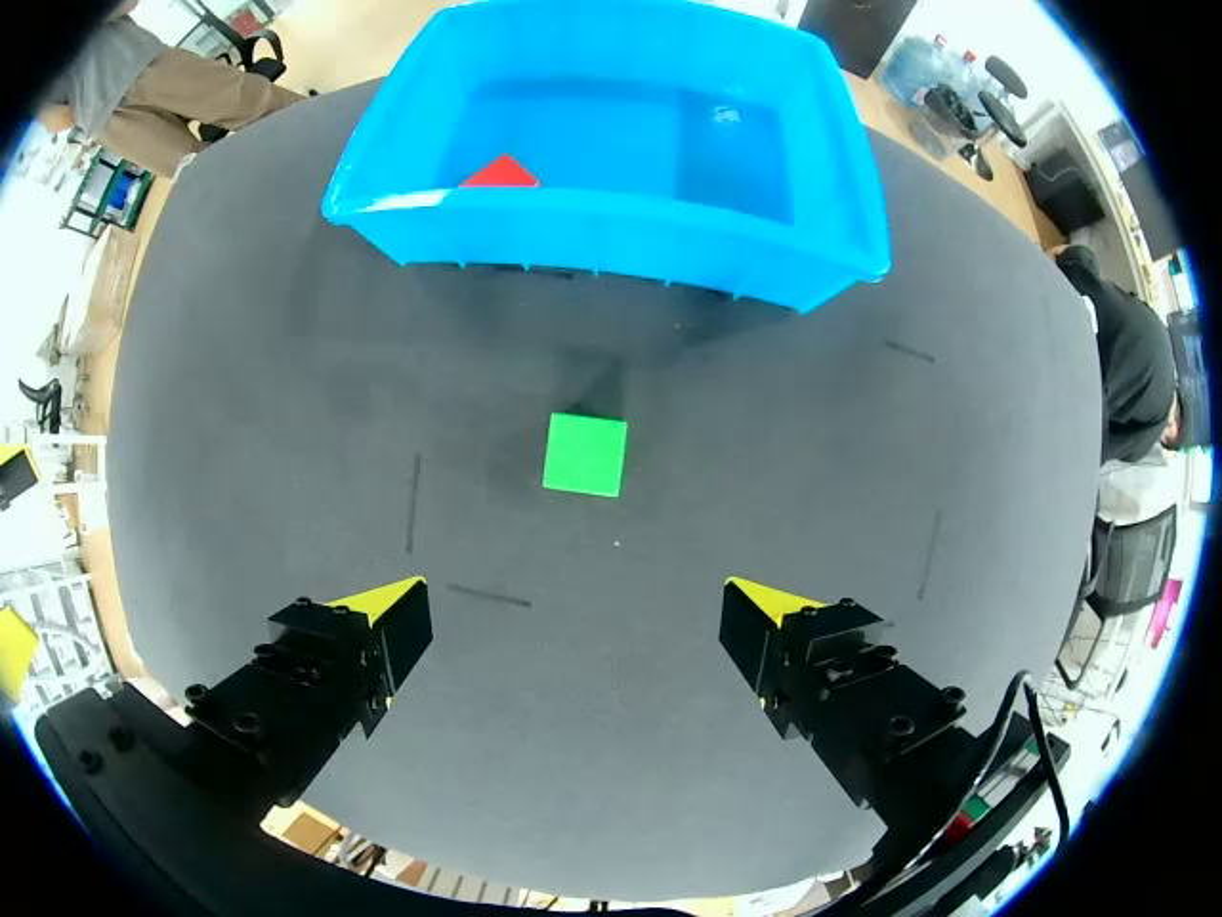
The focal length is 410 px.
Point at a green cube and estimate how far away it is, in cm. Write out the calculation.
Position in the image: (583, 463)
Edges: (547, 450), (623, 459)
Size in pixels = sqrt((623 - 547)^2 + (459 - 450)^2) = 77 px
True size ≈ 2.9 cm
Depth = focal length * true size / size in pixels = 410 * 2.9 / 77 = 15.4 cm
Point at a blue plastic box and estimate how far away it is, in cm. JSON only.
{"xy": [690, 134], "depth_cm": 17.8}
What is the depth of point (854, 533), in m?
0.177
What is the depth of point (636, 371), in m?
0.183
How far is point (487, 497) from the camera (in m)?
0.186
